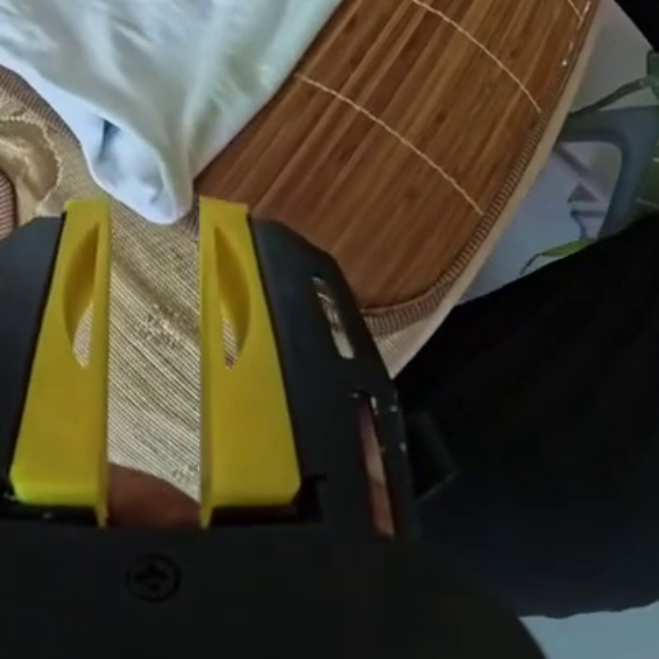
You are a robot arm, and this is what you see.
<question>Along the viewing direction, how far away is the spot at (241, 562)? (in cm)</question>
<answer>About 5.6 centimeters</answer>
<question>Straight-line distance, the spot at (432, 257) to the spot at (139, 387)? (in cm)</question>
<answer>About 14.8 centimeters</answer>
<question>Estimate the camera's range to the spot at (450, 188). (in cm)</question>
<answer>About 21.5 centimeters</answer>
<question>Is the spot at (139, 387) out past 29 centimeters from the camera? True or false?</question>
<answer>False</answer>
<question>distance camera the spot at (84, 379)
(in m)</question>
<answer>About 0.070 meters</answer>
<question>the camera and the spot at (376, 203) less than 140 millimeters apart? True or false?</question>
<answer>False</answer>
